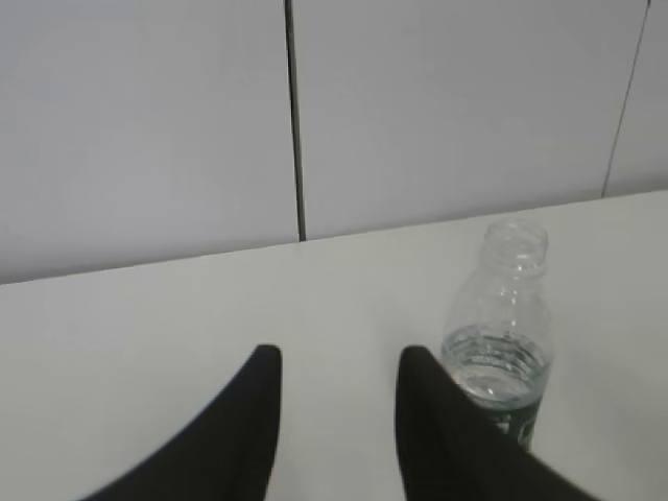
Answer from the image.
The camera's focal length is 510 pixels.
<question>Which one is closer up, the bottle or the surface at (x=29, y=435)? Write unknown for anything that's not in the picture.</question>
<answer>bottle</answer>
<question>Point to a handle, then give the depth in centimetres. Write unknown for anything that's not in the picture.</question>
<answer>unknown</answer>
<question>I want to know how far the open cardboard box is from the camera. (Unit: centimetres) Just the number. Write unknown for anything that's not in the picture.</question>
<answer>unknown</answer>
